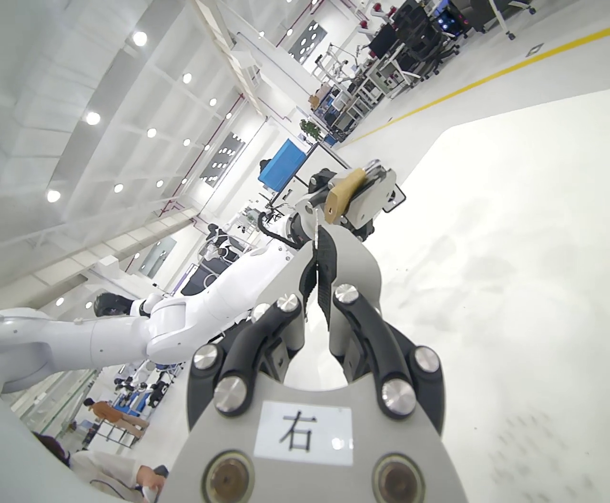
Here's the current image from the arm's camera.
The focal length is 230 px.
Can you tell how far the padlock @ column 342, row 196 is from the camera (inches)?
Depth: 6.8 in.
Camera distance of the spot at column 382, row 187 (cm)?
It's about 19.1 cm away.
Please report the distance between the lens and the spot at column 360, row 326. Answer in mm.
Estimated at 75 mm.
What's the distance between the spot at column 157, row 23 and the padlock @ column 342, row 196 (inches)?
They're about 176.4 in apart.
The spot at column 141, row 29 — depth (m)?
Roughly 2.686 m from the viewpoint.
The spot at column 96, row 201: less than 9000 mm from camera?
Yes.
